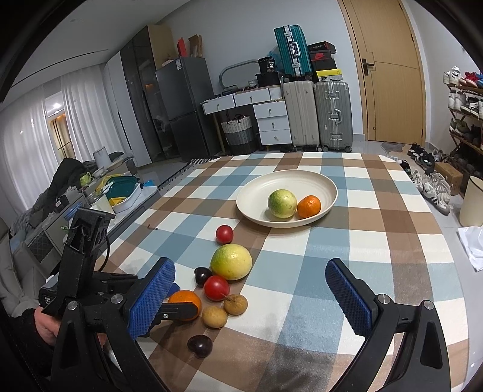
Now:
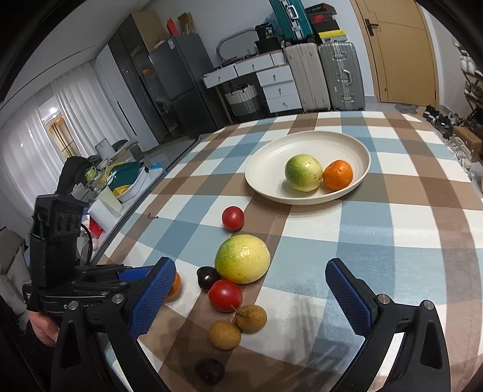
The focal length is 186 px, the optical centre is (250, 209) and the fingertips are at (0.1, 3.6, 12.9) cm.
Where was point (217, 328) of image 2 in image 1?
[209, 311]
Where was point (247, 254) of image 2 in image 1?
[236, 256]
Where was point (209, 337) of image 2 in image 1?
[202, 317]
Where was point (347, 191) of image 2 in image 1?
[315, 219]
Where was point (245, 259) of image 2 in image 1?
[234, 260]
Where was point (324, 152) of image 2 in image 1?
[302, 188]
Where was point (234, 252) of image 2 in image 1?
[227, 254]
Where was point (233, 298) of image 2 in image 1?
[223, 289]
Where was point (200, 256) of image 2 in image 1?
[196, 261]
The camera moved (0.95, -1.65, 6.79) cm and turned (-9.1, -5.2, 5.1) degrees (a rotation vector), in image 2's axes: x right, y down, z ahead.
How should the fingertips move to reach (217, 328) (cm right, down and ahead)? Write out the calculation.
In image 1: (209, 311)
Lens distortion: too large to triangulate
Estimated depth ~ 13.0 cm
Right of the camera ~ -2.7 cm
Down from the camera ~ 10.0 cm
Offset = (right, down, depth) - fingertips = (-2.7, 10.0, 13.0) - (0.1, 3.6, 12.9) = (-2.8, 6.4, 0.1) cm
Would closing now pinch that exact spot? no
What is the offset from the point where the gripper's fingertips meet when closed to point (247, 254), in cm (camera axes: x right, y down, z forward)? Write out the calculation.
In image 1: (236, 256)
Lens distortion: small
Corrected for the turn = (236, 256) rotated by (9.1, 5.2, -5.1) degrees = (256, 226)
Disparity in y = 226 - 254 = -28 px
Pixels from centre = 226 - 209 = 17 px
Depth = (focal length * move down - pixels from centre * move ahead) / disparity = (186 * (-1.65) - 17 * 6.79) / (-28) = (-306.9 - 115.43) / (-28) = -422.33 / (-28) = 15.1 cm
Right of the camera = (x - centre x) * depth / focal length = (247 - 250) * 15.1 / 186 = -0.2 cm
Down from the camera = (y - centre y) * depth / focal length = (254 - 209) * 15.1 / 186 = 3.7 cm
Offset = (right, down, depth) - fingertips = (-0.2, 3.7, 15.1) - (0.1, 3.6, 12.9) = (-0.3, 0.1, 2.2) cm
Would closing now pinch that exact spot? no
